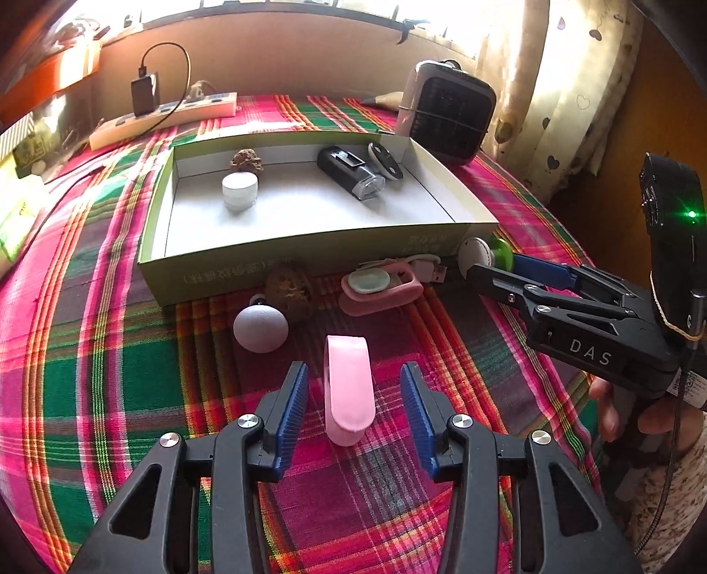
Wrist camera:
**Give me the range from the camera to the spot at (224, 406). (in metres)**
0.109 m

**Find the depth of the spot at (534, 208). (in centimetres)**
32.9 cm

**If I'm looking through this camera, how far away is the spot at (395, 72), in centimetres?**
46.6 cm

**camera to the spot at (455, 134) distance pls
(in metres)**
0.276 m

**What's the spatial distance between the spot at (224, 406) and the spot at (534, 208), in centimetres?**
44.3 cm

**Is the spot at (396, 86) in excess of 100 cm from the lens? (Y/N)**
N

